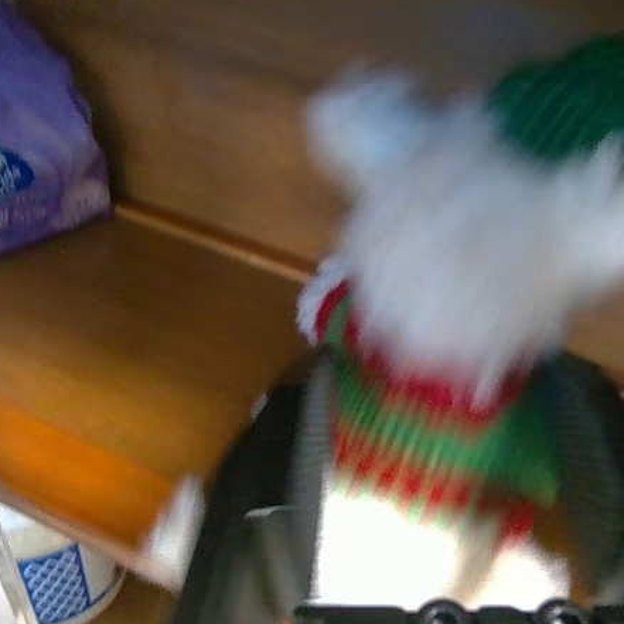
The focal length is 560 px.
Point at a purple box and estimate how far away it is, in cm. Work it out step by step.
Pixel: (10, 164)
Edge pixels: (26, 24), (26, 244)
Apparent span = 244 - 24 = 220 px
True span ≈ 10.4 cm
Depth = focal length × true span / apparent span = 560 × 10.4 / 220 = 26.5 cm
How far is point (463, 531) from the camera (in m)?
0.11
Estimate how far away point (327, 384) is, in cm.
10.4
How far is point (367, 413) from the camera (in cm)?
11.2
